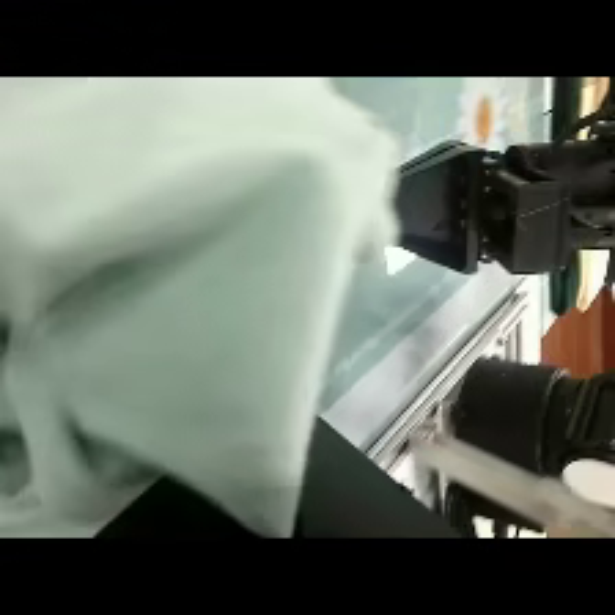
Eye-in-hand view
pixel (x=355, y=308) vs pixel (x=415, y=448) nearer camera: Pixel (x=355, y=308).
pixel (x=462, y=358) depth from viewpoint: 59.5 cm.
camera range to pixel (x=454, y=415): 56.5 cm.
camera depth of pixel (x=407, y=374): 51.5 cm.
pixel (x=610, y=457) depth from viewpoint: 46.6 cm.
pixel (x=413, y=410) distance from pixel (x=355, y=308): 12.8 cm.
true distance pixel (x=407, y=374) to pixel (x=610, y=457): 15.3 cm.
